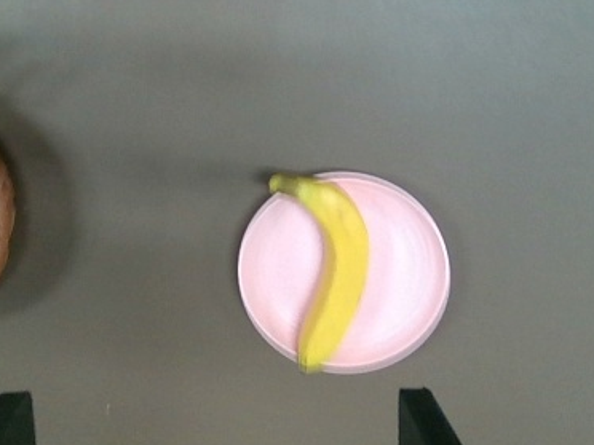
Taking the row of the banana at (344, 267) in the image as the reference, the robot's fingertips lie below it.
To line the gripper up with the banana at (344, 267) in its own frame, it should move 9.2 cm right and 6.8 cm down.
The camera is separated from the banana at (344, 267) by 55.6 cm.
